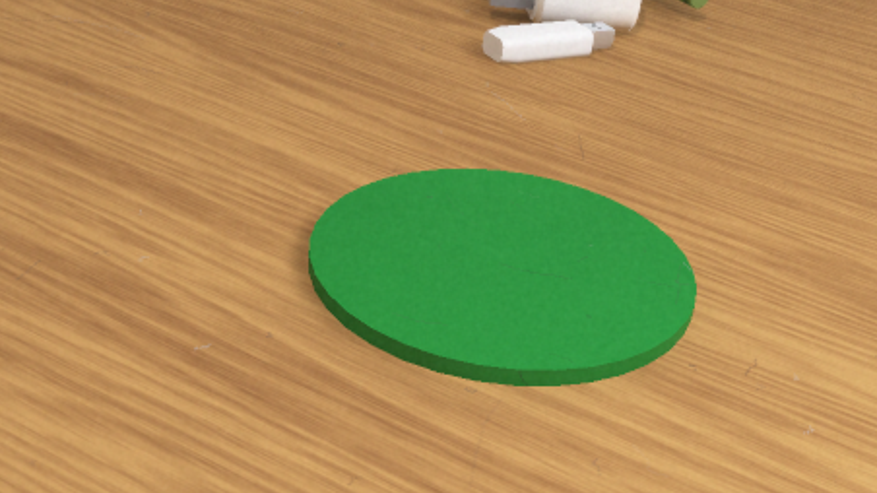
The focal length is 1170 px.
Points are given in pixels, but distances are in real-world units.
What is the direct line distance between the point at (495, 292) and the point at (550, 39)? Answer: 16.0cm
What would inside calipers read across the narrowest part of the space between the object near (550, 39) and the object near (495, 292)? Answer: 8.8cm
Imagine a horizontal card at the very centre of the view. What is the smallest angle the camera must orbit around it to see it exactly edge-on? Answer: 30 degrees
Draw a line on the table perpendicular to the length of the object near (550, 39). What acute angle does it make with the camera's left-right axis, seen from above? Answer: 57 degrees
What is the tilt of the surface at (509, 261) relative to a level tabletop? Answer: 0 degrees
